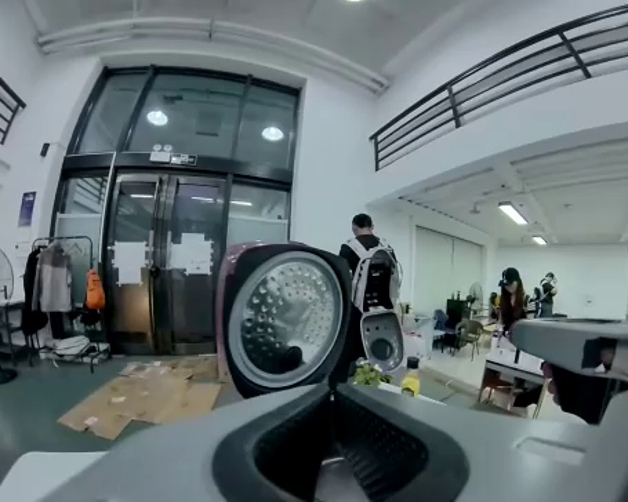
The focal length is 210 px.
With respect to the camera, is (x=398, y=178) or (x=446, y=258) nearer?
(x=398, y=178)

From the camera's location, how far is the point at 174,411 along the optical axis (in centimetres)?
121.9

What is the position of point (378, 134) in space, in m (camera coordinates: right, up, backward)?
(1.070, 2.030, -3.321)

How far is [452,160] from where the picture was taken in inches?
77.04

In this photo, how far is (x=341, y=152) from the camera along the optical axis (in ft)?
10.713

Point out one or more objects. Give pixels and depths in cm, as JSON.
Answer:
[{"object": "lid", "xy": [285, 320], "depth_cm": 32.0}]

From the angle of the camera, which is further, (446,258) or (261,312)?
(446,258)

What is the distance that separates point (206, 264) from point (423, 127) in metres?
3.469

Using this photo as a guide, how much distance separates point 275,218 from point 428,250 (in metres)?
3.106

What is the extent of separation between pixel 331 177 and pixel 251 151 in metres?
1.270

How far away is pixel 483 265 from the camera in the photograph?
498.7 centimetres

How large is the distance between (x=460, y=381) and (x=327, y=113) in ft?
14.509

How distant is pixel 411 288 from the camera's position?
3605 millimetres

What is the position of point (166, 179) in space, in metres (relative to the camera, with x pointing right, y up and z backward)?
(-1.985, 1.010, -2.513)

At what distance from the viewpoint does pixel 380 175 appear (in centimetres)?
310.1

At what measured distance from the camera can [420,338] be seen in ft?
8.288

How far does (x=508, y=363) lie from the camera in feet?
3.897

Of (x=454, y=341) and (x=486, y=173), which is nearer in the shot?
(x=486, y=173)
